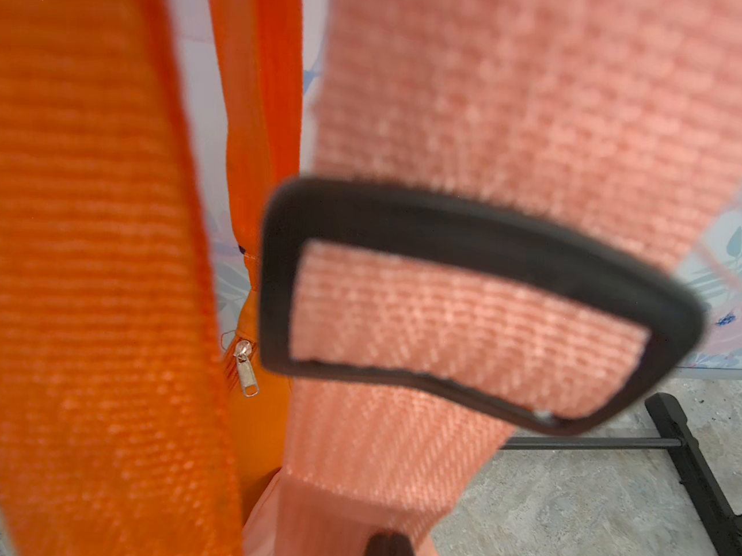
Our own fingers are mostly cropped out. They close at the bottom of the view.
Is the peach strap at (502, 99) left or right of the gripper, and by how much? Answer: right by 0.013 metres
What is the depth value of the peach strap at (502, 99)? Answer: approximately 0.045 metres
